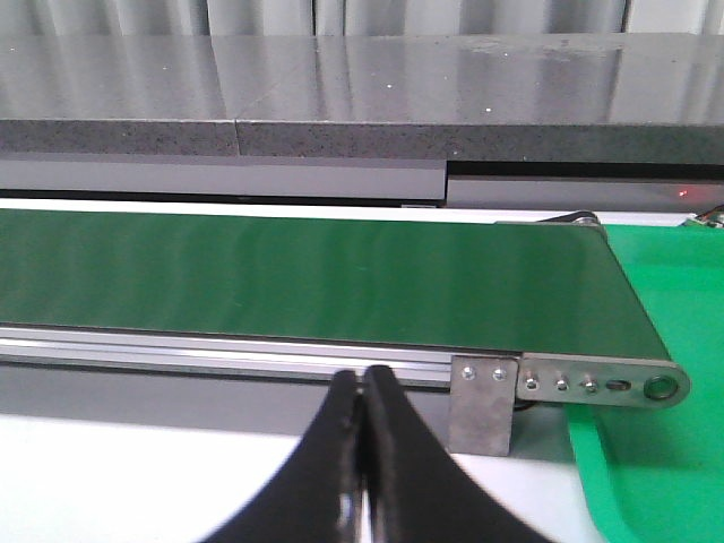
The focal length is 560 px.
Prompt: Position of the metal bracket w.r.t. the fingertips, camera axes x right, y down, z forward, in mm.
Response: (64, 43, 179)

